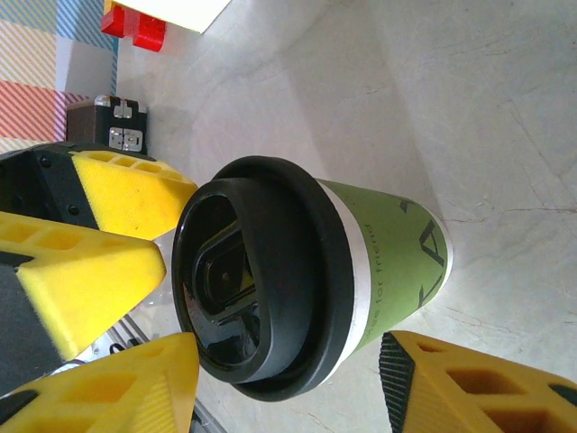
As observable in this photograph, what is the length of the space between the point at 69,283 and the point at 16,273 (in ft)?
0.042

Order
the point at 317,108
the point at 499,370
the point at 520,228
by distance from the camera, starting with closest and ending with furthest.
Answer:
the point at 499,370 < the point at 520,228 < the point at 317,108

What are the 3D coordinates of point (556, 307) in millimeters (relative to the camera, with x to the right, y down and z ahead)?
(122, 40, 157)

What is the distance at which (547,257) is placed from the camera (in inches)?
6.25

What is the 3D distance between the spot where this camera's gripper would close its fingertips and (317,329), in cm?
1.2

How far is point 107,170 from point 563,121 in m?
0.207

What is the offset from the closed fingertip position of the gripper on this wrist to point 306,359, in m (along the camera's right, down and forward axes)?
(0.005, 0.006, 0.011)

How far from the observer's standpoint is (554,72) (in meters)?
0.156

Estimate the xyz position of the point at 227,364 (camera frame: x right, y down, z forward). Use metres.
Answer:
(-0.018, 0.046, 0.109)

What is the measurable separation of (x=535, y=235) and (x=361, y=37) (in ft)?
0.514

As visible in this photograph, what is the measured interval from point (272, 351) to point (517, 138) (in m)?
0.154

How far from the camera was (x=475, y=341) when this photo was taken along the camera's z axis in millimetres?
182

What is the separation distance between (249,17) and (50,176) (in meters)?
0.232

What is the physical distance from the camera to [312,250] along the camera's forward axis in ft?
0.333

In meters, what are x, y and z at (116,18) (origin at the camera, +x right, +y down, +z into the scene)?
(-0.238, -0.283, 0.498)

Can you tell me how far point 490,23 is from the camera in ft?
0.570

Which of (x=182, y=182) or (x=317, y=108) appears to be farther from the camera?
(x=317, y=108)

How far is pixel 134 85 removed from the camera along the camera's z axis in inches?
20.54

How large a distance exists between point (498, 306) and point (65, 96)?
69.4cm

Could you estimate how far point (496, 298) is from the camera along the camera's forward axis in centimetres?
17.5

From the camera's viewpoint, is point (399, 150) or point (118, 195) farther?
point (399, 150)

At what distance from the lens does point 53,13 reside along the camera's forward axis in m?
0.571

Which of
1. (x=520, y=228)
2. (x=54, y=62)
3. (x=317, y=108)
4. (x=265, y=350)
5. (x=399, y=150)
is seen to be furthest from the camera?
(x=54, y=62)

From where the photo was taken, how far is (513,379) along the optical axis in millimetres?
64

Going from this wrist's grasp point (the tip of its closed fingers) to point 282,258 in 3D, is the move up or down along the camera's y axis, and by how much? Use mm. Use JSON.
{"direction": "up", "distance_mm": 24}

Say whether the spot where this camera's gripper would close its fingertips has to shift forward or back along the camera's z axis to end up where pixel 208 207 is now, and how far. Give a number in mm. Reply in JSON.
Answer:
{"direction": "forward", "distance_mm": 28}

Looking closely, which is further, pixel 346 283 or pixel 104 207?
pixel 104 207
